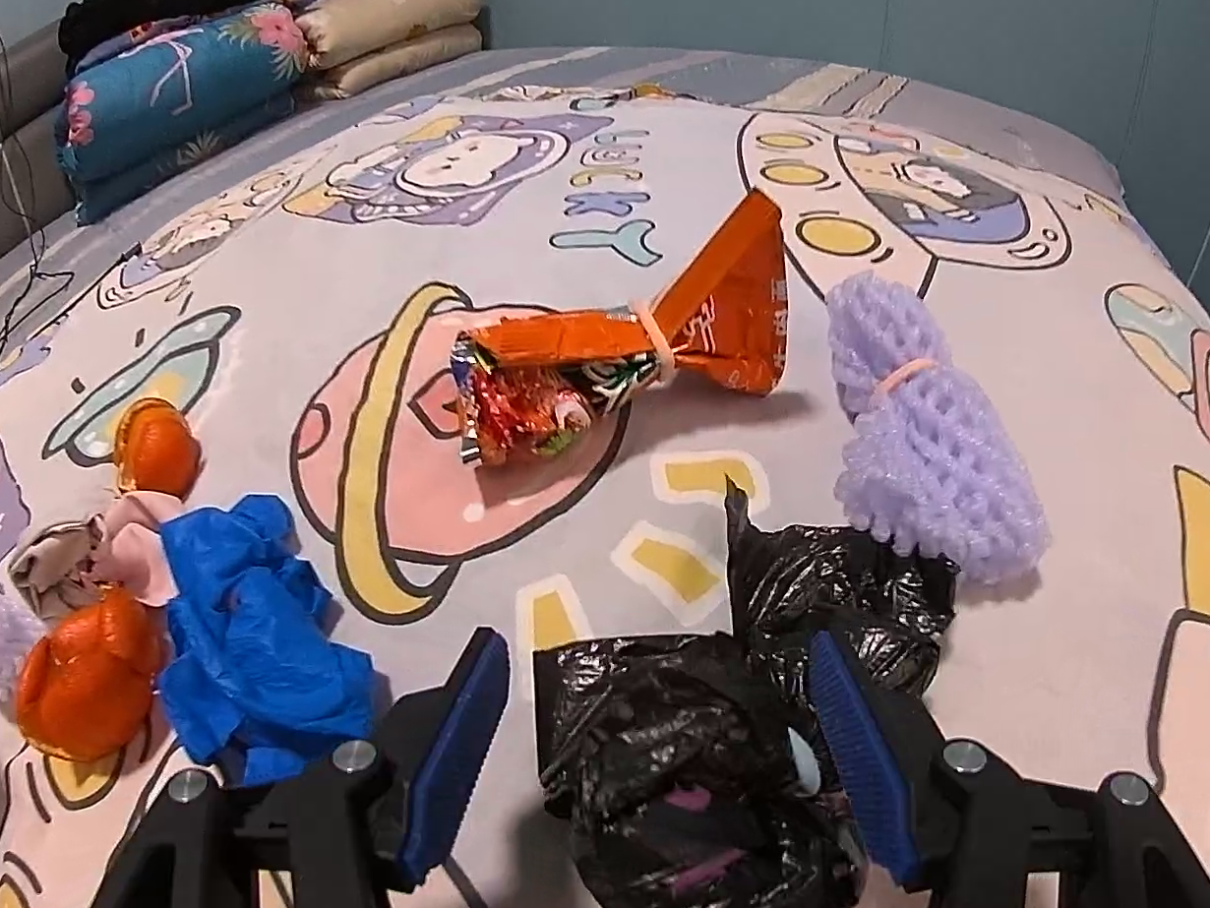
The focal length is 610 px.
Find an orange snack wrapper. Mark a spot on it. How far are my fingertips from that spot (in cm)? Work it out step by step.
Where the fingertips would meet: at (667, 647), depth ≈ 12.9 cm
Orange snack wrapper: at (533, 381), depth ≈ 18.9 cm
Forward = object depth - fingertip depth = 18.9 - 12.9 = 6.0 cm
Right of the fingertips ≈ -4.2 cm
Down from the fingertips ≈ -6.8 cm
Total distance = √(forward² + right² + down²) = √(6.0² + (-4.2)² + (-6.8)²) = 10.0 cm
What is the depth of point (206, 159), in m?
0.926
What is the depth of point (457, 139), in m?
0.508
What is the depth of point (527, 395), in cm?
18.8
